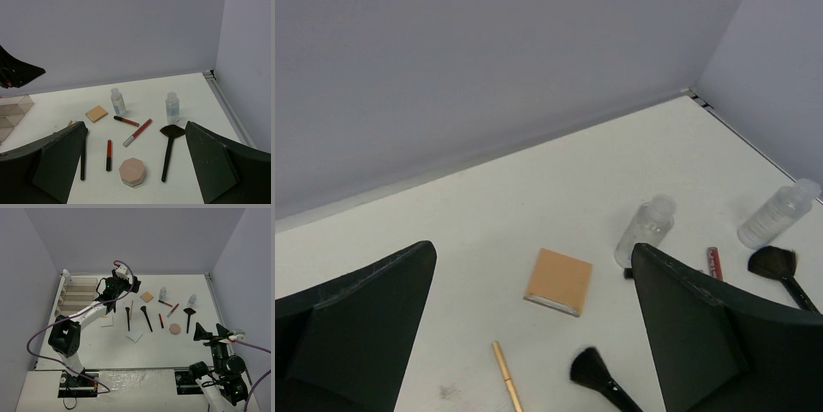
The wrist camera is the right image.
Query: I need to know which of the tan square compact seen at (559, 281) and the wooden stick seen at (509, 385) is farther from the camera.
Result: the tan square compact
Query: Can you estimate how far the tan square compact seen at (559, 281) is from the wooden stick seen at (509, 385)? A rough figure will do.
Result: 5 in
